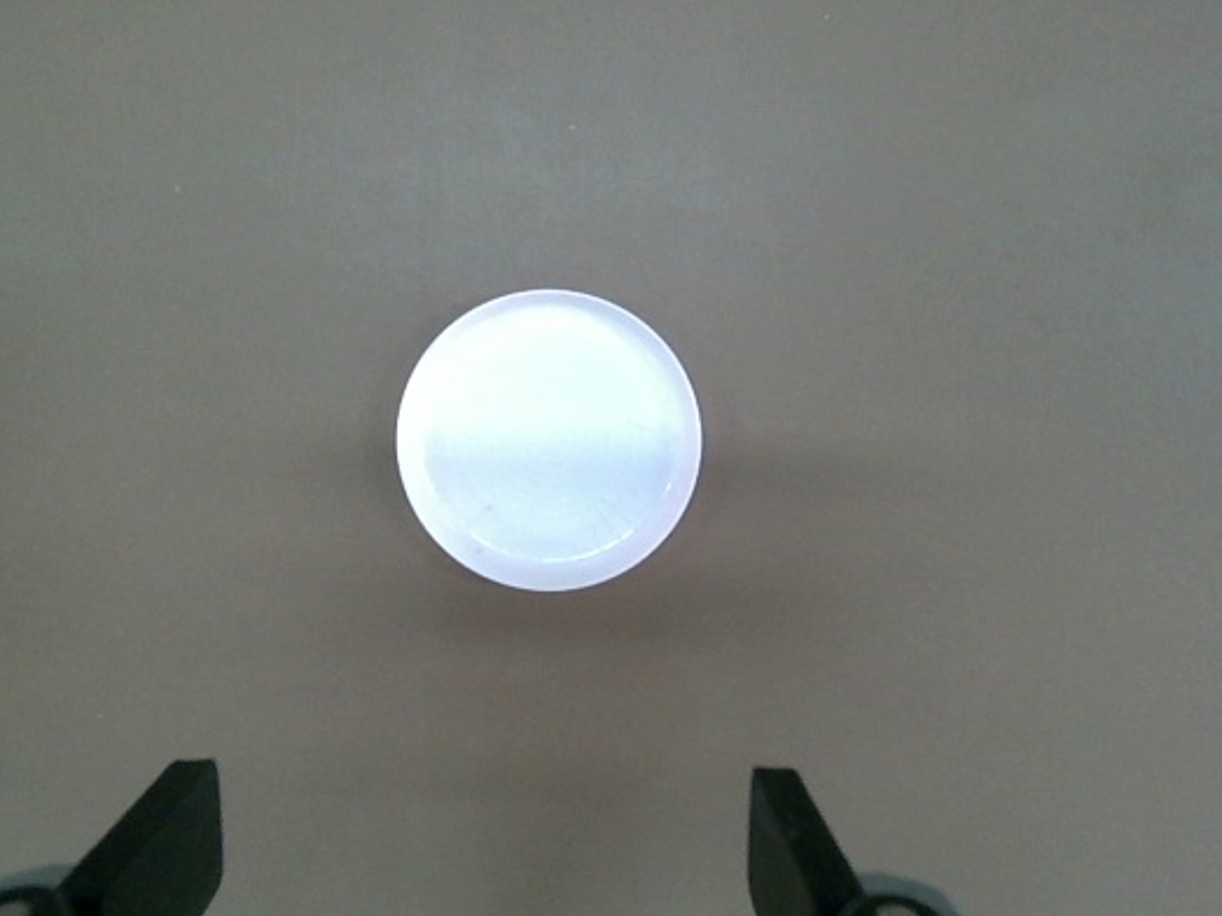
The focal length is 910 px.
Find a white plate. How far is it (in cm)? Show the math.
Location: (550, 431)
Opposite edges: (398, 440), (699, 440)
Size in the image = 699 − 398 = 301 px
Real size ≈ 18.4 cm
Depth = focal length × real size / size in the image = 910 × 18.4 / 301 = 55.6 cm
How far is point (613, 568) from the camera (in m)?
0.566
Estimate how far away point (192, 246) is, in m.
0.548
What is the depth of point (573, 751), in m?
0.599
